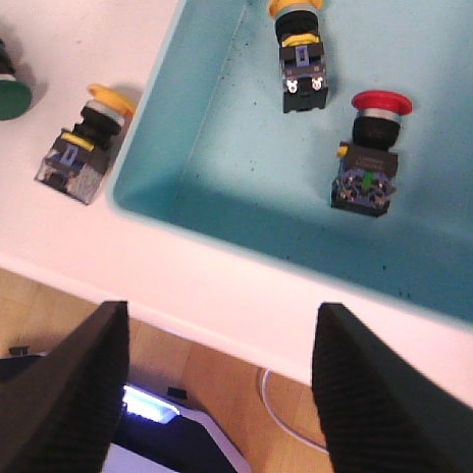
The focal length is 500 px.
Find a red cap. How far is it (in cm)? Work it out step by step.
Pixel: (383, 100)
Opposite edges: (354, 97), (412, 105)
Size in the image = √((412 - 354)² + (105 - 97)²) = 59 px
Physical size ≈ 3.6 cm
Distance from the camera = focal length × physical size / size in the image = 500 × 3.6 / 59 = 30.5 cm
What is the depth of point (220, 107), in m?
0.364
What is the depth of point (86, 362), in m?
0.084
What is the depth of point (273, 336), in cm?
33.7
